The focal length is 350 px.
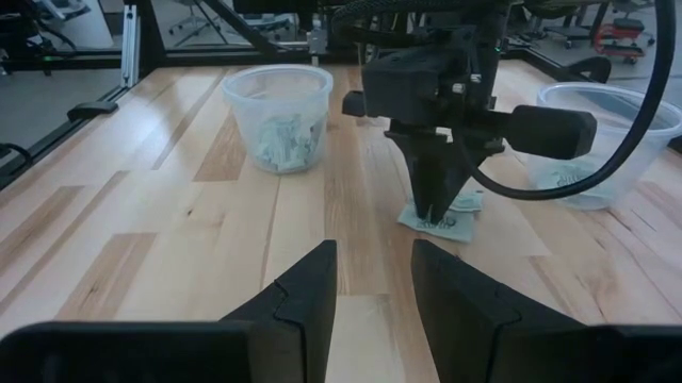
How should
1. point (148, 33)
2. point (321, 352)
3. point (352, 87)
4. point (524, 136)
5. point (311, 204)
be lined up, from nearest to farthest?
point (321, 352), point (524, 136), point (311, 204), point (352, 87), point (148, 33)

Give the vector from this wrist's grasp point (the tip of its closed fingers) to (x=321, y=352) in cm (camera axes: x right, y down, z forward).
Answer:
(-1.5, 1.7, -3.2)

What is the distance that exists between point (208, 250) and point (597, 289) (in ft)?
0.949

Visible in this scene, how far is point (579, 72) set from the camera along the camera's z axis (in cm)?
57.0

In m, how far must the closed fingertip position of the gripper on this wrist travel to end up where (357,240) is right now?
0.174

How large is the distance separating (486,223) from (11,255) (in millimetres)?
386

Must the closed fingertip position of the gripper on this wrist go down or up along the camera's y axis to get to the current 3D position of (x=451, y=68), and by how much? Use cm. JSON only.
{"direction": "up", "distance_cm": 9.2}

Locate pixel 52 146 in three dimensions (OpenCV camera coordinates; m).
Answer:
(-0.355, -0.057, 0.417)

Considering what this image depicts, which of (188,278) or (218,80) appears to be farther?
(218,80)

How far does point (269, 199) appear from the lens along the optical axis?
1.072 ft

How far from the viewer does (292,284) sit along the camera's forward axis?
73 mm

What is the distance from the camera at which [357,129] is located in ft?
1.459

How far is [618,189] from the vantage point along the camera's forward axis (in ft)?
0.969

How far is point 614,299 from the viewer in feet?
0.771

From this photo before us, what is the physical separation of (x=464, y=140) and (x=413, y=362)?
0.145m

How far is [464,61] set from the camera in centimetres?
20.6

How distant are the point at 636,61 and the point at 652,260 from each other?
452.8cm

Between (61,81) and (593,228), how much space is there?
2.711 ft

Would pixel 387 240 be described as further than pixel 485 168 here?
No

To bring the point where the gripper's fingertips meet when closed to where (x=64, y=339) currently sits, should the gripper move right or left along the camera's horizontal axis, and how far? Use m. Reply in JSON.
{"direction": "left", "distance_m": 0.039}

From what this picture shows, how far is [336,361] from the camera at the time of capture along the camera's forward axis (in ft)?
0.661

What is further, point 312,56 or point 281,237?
point 312,56

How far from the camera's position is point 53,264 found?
0.261m

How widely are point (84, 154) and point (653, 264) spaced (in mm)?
565

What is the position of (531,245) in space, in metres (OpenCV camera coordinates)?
(0.152, 0.043, 0.277)

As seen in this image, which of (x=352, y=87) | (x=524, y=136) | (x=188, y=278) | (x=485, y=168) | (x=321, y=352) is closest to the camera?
(x=321, y=352)

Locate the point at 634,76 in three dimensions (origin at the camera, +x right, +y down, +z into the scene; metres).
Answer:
(2.851, -1.140, 3.336)
